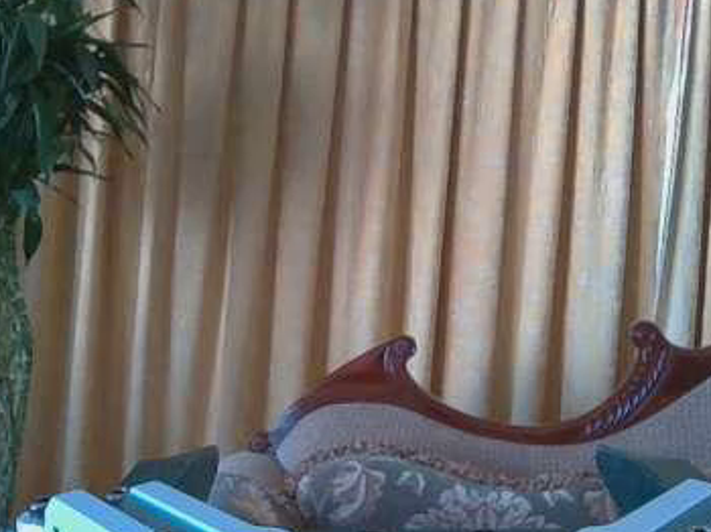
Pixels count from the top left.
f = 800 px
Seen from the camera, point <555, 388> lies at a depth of 239.5 cm.
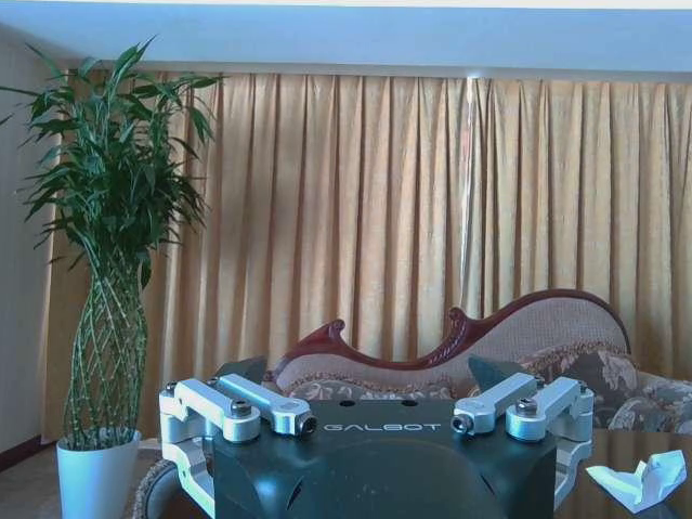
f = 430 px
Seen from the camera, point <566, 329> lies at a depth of 192.1 cm.
